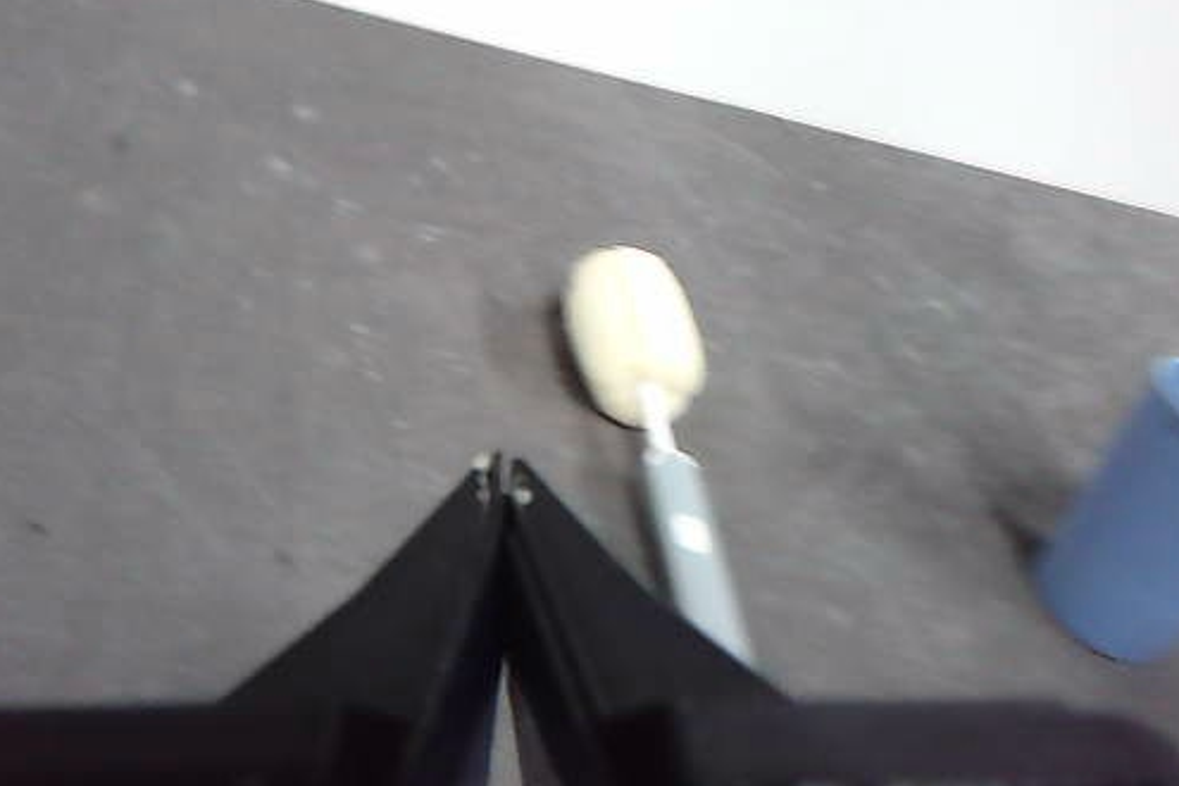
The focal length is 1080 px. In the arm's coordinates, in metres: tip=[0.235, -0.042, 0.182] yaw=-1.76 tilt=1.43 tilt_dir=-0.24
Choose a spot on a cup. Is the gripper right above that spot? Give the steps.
Cup: at (1156, 518)
Going straight down, the gripper lands: below the image
Gap right in the image ≈ 0.299 m
Gap up in the image ≈ 0.212 m
Image right, in the arm's axes = (cos(yaw), sin(yaw)) = (cos(-1.76), sin(-1.76)) = (-0.188, -0.982)
Image up, in the arm's axes = (-sin(yaw), cos(yaw)) = (0.982, -0.188)
Move = gap right × image right + gap up × image up = 0.299 × (-0.188, -0.982) + 0.212 × (0.982, -0.188) = (0.152, -0.333) m
Goal = tip + move = (0.235, -0.042) + (0.152, -0.333) = (0.387, -0.375) m
Distance to move = √(0.152² + (-0.333)²) = 0.366 m
Lined up (within 0.02 m)? 0.366 ≥ 0.02, so no
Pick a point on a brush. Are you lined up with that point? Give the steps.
Brush: at (649, 396)
Going straight down, the gripper lands: below the image
Gap right in the image ≈ 0.114 m
Gap up in the image ≈ 0.257 m
Image right, in the arm's axes = (cos(yaw), sin(yaw)) = (cos(-1.76), sin(-1.76)) = (-0.188, -0.982)
Image up, in the arm's axes = (-sin(yaw), cos(yaw)) = (0.982, -0.188)
Move = gap right × image right + gap up × image up = 0.114 × (-0.188, -0.982) + 0.257 × (0.982, -0.188) = (0.231, -0.160) m
Goal = tip + move = (0.235, -0.042) + (0.231, -0.160) = (0.466, -0.202) m
Distance to move = √(0.231² + (-0.160)²) = 0.281 m
Lined up (within 0.02 m)? 0.281 ≥ 0.02, so no
